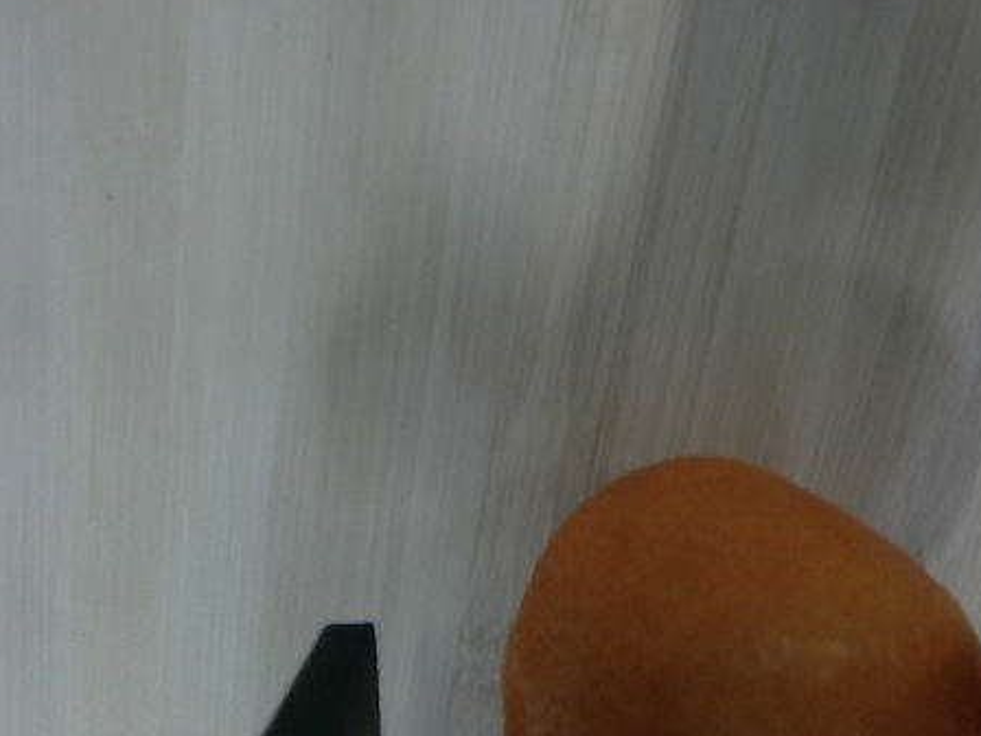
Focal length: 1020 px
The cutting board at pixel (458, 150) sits 3 inches from the gripper's fingertips.
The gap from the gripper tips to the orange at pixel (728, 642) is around 1 inch.
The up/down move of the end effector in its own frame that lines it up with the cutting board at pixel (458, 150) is 3 inches up.
